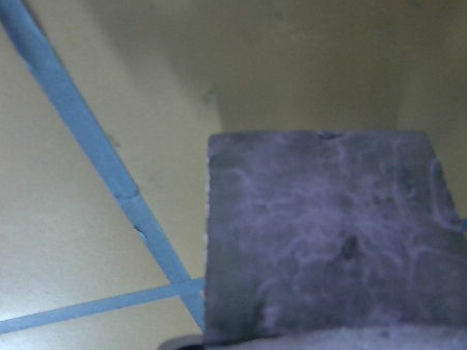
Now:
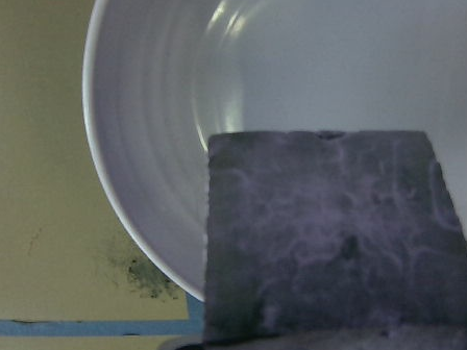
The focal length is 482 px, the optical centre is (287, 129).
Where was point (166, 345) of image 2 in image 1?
on the gripper
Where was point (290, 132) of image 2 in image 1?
moved
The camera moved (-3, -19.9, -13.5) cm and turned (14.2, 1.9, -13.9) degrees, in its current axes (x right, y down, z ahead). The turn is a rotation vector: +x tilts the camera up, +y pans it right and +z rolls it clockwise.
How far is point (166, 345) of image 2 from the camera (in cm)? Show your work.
Same point in image 1: it moves with the camera, so can't triangulate
Depth by eye ≈ 11.9 cm
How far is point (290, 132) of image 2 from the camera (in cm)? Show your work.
Same point in image 1: it moved, so can't triangulate
Depth by eye ≈ 12.5 cm
